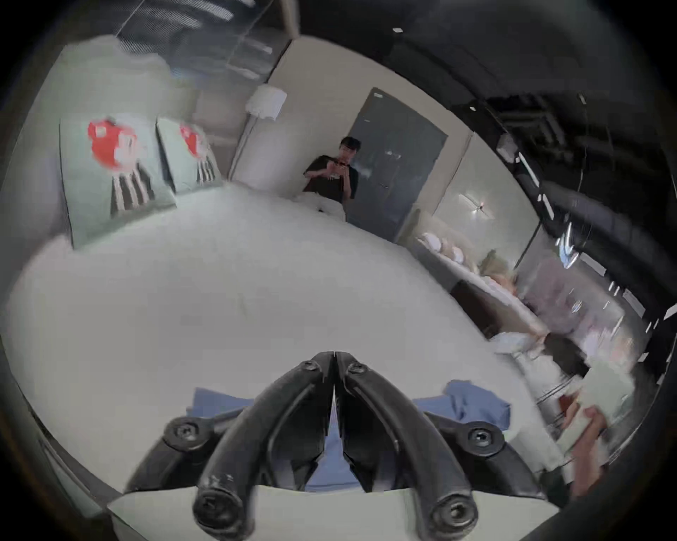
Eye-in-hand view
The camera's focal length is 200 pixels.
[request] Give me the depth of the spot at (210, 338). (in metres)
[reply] 0.26 m
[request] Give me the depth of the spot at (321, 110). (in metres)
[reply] 2.16 m
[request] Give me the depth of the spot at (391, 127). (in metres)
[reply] 2.41 m
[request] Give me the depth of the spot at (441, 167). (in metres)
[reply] 2.79 m
